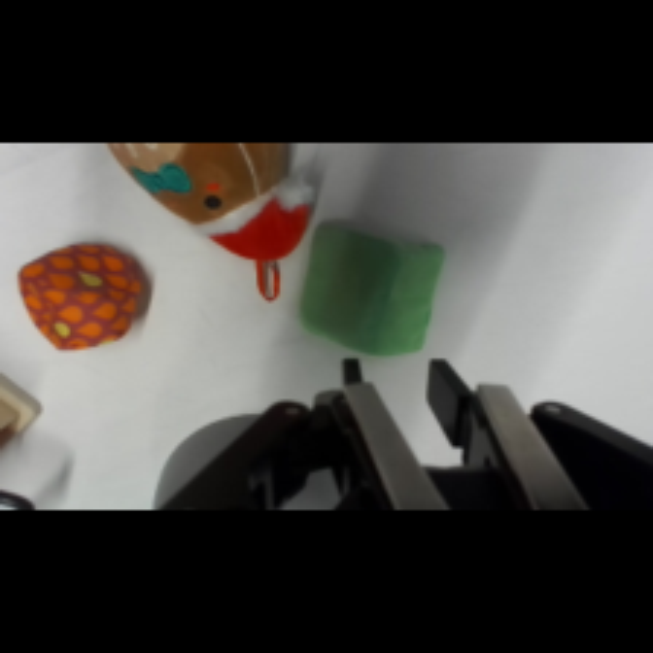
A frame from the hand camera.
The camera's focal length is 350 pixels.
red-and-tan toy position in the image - [234, 196]
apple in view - NO
